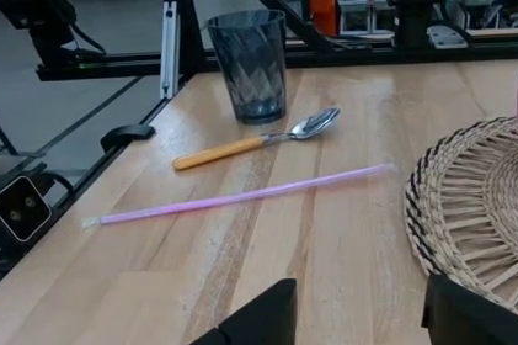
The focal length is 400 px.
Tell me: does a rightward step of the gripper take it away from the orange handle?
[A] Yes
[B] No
A
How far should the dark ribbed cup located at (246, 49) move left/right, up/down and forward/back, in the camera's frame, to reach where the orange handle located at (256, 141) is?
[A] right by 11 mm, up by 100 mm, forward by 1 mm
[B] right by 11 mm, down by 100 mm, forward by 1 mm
B
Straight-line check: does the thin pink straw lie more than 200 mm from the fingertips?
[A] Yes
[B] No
A
